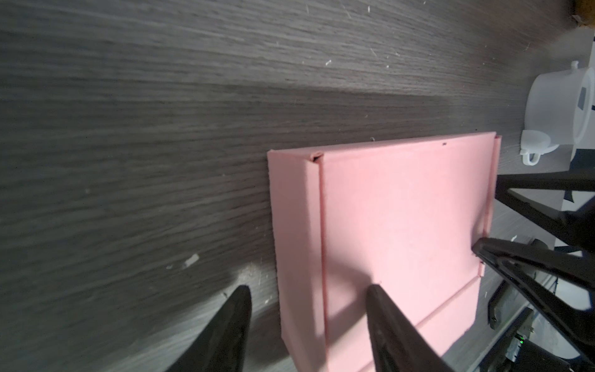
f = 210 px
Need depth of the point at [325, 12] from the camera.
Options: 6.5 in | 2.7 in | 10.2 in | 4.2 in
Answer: 4.2 in
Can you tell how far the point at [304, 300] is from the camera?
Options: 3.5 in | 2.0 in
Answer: 3.5 in
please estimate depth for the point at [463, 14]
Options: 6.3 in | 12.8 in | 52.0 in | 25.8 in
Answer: 6.3 in
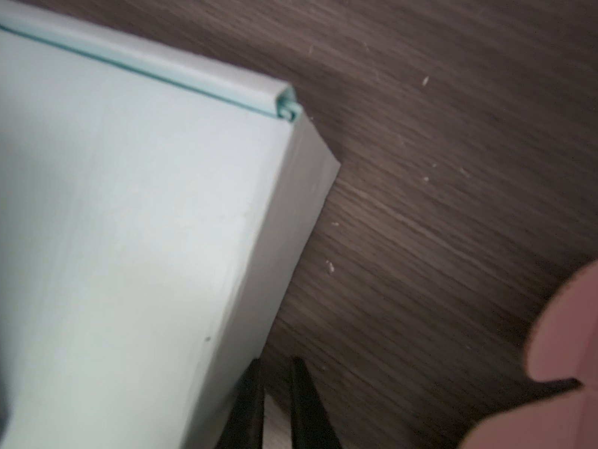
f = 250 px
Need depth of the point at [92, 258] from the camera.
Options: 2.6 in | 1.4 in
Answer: 2.6 in
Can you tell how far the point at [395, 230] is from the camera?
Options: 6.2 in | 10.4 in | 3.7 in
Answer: 3.7 in
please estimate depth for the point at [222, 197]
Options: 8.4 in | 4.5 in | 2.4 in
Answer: 2.4 in
